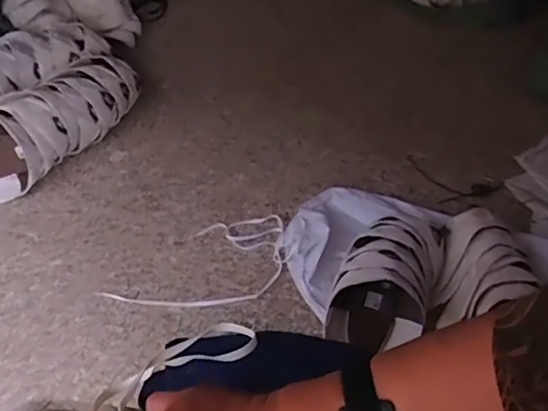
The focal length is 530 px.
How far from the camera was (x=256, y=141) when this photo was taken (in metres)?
1.220

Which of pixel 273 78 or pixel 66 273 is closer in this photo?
pixel 66 273

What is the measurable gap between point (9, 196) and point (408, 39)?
945mm

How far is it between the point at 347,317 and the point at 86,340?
45.2 cm

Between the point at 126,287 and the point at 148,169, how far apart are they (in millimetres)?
280

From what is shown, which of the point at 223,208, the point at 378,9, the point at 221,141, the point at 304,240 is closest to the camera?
the point at 304,240

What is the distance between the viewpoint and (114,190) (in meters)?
1.144

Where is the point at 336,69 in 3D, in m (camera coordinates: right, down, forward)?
(0.156, -0.338, 1.310)

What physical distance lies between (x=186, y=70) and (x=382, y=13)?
57.5 centimetres

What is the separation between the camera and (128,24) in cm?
144.5

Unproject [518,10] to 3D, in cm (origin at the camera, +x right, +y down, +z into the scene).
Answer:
(55.3, -44.0, 116.4)

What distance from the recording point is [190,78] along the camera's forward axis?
61.07 inches

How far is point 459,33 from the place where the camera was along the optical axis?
1143mm

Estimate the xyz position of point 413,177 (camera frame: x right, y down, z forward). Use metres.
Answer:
(0.290, -0.058, 1.084)

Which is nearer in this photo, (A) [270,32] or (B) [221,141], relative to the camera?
(B) [221,141]

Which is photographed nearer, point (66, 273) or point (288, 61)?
point (66, 273)

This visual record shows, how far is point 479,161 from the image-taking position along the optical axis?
108.7 cm

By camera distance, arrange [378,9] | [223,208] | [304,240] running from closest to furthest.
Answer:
1. [304,240]
2. [223,208]
3. [378,9]

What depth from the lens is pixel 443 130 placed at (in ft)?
3.876

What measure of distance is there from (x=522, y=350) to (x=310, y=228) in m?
0.698

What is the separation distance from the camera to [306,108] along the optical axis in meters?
1.273

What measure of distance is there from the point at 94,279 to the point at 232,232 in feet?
0.879

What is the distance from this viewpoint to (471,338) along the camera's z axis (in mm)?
325
